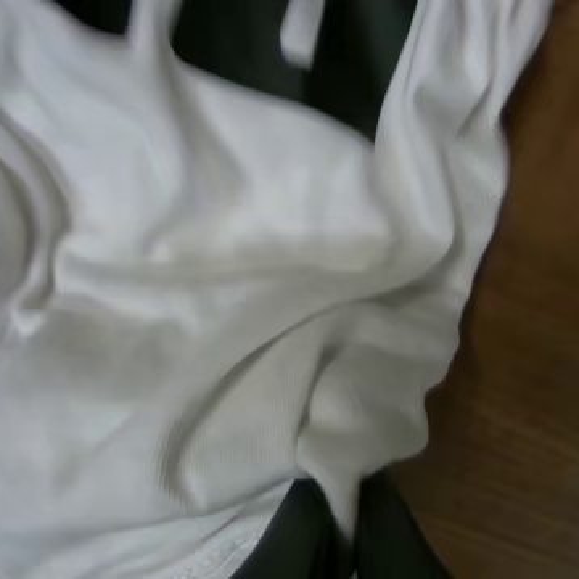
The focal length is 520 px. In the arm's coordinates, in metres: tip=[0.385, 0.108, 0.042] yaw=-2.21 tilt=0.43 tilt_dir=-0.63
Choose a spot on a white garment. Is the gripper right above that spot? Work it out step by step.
White garment: pixel (164, 266)
Spot straight below the gripper: (347, 408)
Offset right in the picture ≈ -0.044 m
Offset up in the picture ≈ 0.039 m
Picture right, in the arm's axes = (cos(yaw), sin(yaw)) = (cos(-2.21), sin(-2.21)) = (-0.597, -0.803)
Picture up, in the arm's axes = (-sin(yaw), cos(yaw)) = (0.803, -0.597)
Move = offset right × picture right + offset up × picture up = -0.044 × (-0.597, -0.803) + 0.039 × (0.803, -0.597) = (0.058, 0.012) m
Goal = tip + move = (0.385, 0.108) + (0.058, 0.012) = (0.443, 0.120) m
Length of the move = √(0.058² + 0.012²) = 0.059 m
Lined up (within 0.02 m)? 0.059 ≥ 0.02, so no
